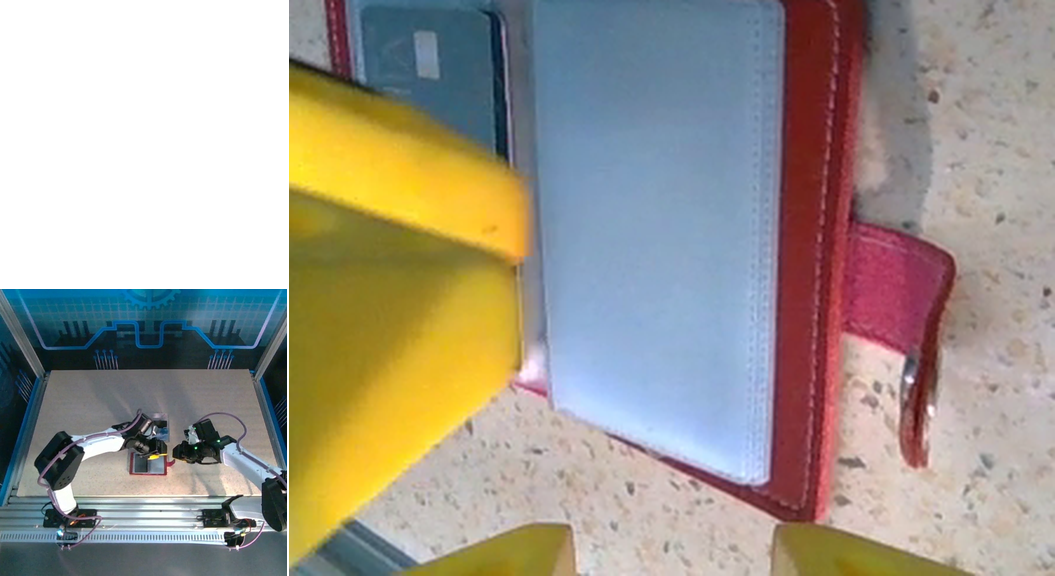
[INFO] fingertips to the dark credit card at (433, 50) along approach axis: 5.6 in.
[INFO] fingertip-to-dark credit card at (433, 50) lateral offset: Left: 2.2 in.
